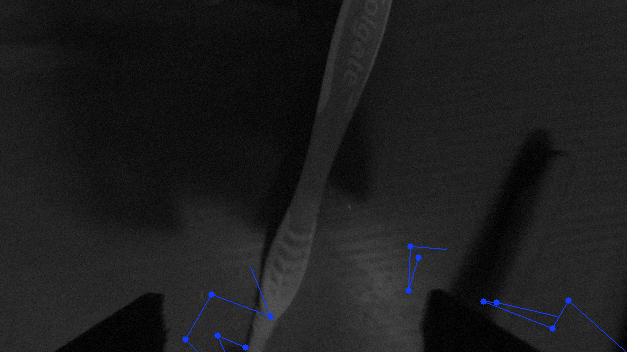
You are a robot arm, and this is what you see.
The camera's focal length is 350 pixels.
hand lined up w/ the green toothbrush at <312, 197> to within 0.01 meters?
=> no
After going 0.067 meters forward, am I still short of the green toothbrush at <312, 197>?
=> no
